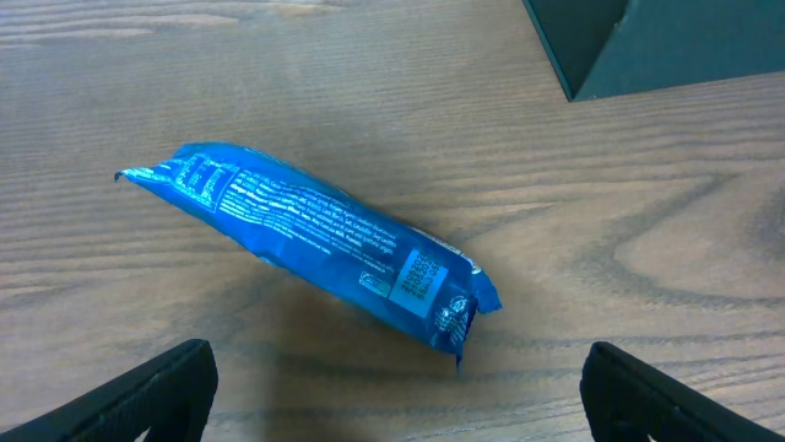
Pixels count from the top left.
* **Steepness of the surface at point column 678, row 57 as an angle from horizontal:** 84°
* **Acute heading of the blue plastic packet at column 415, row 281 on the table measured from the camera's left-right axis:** 27°
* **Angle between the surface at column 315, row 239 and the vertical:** 58°
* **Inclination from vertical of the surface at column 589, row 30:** 6°
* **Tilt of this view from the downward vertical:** 24°
